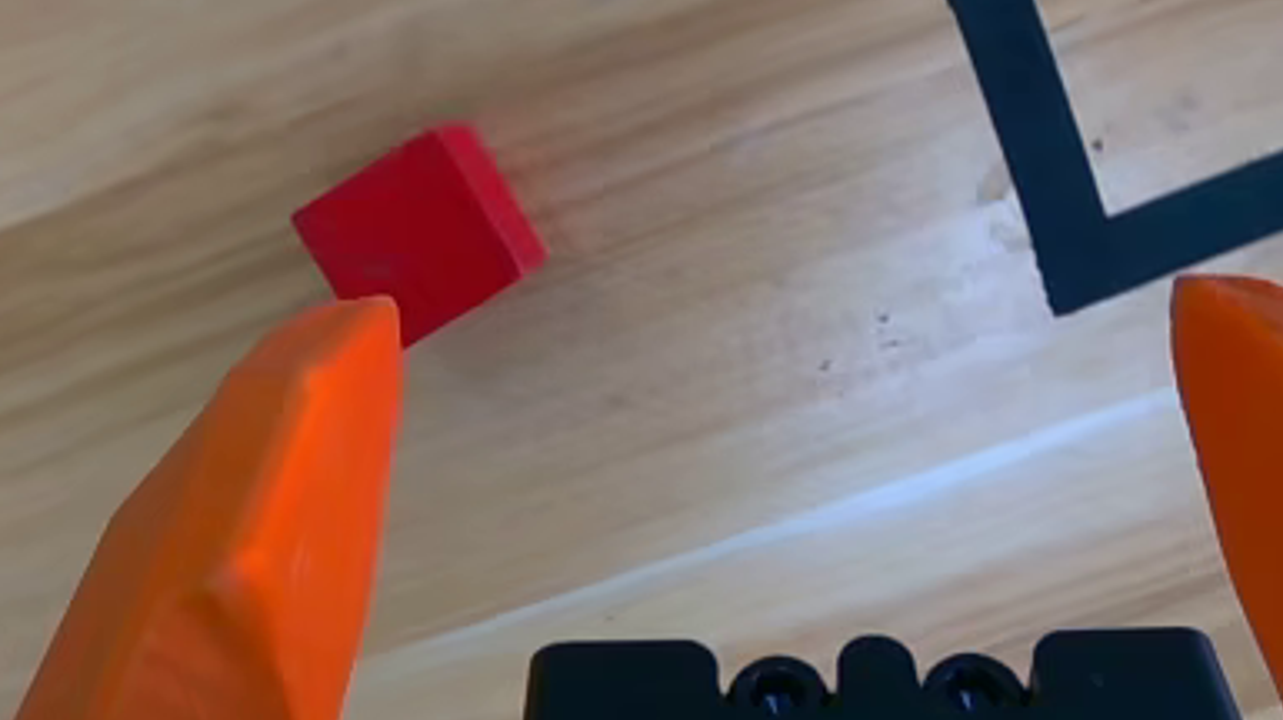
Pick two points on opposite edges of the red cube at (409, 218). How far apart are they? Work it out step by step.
True size ≈ 3.9 cm
Endpoints: (374, 160), (466, 310)
Size in pixels = √((466 − 374)² + (310 − 160)²) = 176 px
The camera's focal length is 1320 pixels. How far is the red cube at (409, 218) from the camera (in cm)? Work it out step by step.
Depth = focal length × true size ÷ size in pixels = 1320 × 3.9 ÷ 176 = 29.2 cm
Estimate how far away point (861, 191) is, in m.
0.333
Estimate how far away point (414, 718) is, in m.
0.350
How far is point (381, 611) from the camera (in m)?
0.347
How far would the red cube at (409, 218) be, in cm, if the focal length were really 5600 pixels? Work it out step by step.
Depth = focal length × true size ÷ size in pixels = 5600 × 3.9 ÷ 176 = 124.1 cm
